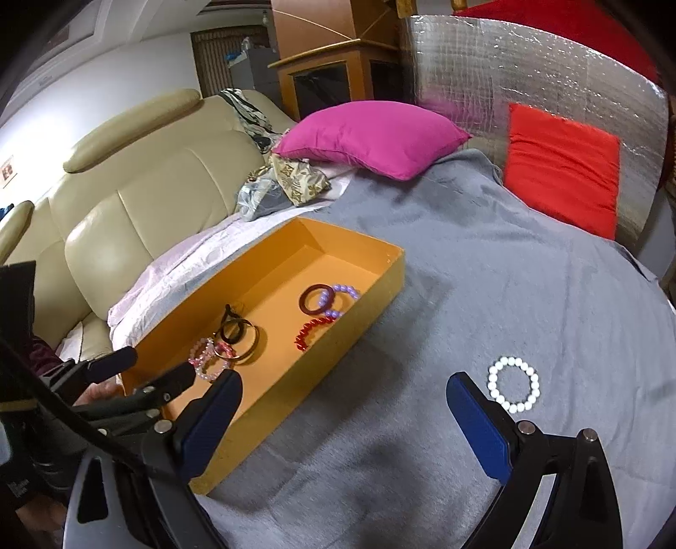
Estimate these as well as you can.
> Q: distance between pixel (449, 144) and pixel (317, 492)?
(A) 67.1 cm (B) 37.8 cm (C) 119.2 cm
(A)
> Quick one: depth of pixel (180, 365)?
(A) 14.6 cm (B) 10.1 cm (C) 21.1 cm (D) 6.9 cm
(A)
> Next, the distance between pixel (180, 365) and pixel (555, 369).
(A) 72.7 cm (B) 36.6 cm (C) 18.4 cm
(B)
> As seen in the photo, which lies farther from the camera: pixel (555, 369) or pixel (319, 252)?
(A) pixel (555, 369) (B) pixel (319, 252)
(B)
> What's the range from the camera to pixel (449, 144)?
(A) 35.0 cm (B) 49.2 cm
(B)
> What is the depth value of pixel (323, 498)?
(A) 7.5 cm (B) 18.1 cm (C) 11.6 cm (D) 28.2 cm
(B)
